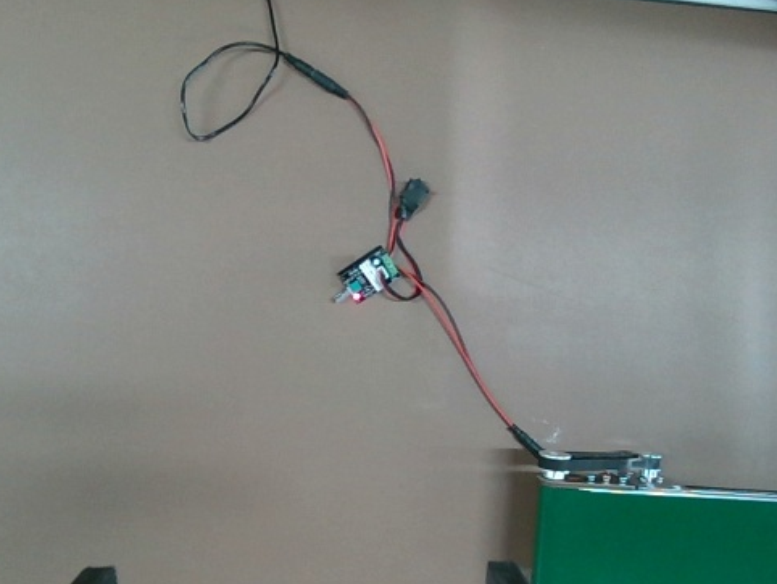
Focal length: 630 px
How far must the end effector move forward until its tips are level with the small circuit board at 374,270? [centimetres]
43.0 cm.
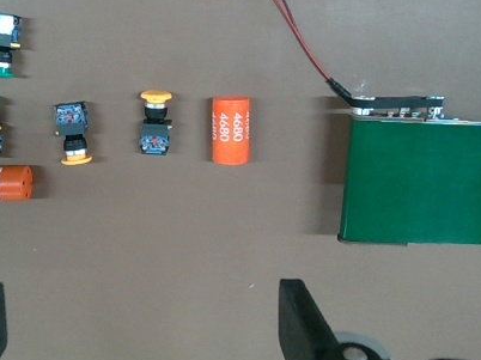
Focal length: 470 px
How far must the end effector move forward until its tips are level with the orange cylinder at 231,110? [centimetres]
40.2 cm.
